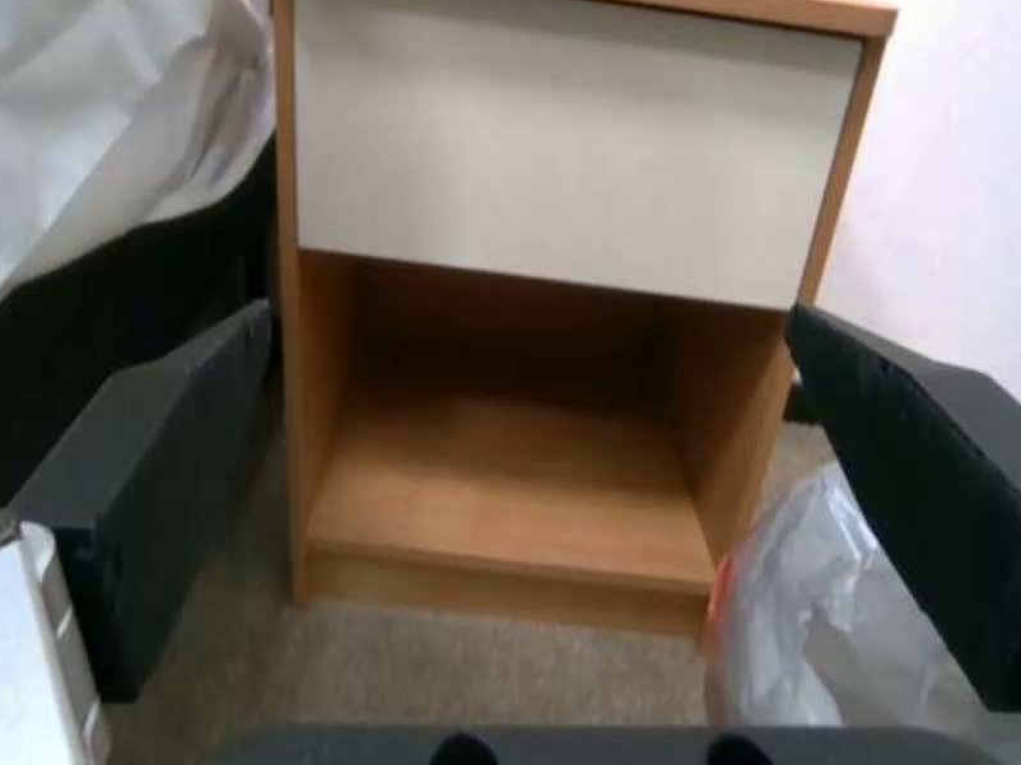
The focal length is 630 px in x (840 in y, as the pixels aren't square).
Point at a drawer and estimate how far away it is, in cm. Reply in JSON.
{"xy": [489, 126], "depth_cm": 41.1}
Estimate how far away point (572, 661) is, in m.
0.56
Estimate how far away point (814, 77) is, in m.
0.39
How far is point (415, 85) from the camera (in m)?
0.40
